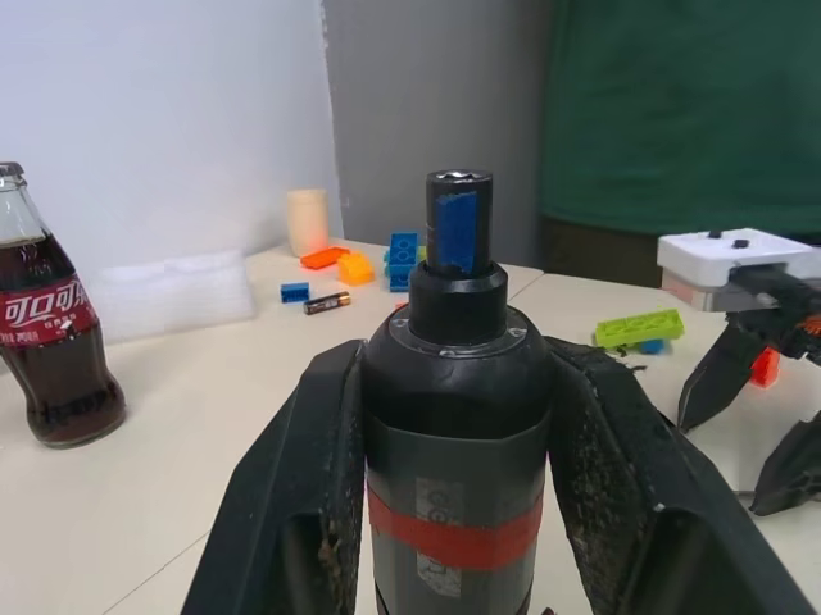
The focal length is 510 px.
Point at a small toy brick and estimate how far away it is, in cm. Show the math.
Location: (657, 326)
Endpoints: (596, 335), (682, 322)
Span in pixels = √((682 − 596)² + (335 − 322)²) = 87 px
Actual span ≈ 6.5 cm
Depth = focal length × actual span / span in pixels = 510 × 6.5 / 87 = 38.1 cm
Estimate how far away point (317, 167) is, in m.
0.84
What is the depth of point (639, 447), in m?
0.06
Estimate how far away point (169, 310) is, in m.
0.51
